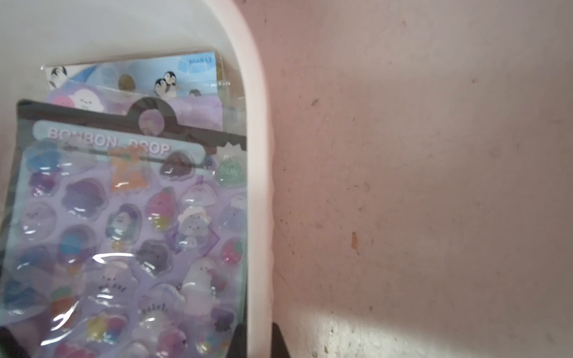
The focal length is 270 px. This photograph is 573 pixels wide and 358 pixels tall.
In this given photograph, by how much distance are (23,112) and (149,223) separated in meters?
0.069

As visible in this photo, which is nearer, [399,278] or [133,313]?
[133,313]

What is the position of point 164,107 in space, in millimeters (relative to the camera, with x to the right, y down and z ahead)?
(-52, -28, 108)

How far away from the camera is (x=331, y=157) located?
0.413 feet

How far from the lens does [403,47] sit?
120 mm

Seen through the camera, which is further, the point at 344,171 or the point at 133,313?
the point at 344,171

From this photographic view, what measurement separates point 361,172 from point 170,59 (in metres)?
0.095

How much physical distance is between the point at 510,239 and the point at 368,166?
57 mm

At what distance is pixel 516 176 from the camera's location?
110 mm

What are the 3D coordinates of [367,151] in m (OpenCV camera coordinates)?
(0.035, -0.011, 0.123)

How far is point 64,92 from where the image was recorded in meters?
0.106

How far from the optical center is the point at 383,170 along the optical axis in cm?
12.1

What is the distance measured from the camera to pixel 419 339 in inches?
4.62

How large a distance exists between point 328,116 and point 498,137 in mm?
64

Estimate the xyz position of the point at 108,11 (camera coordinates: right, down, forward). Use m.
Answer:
(-0.066, -0.057, 0.093)

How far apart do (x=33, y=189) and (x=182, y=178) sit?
0.193ft

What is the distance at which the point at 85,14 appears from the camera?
93mm

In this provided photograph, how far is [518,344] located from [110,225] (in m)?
0.163

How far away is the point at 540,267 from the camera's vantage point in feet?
0.355

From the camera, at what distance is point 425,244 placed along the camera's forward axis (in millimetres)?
117
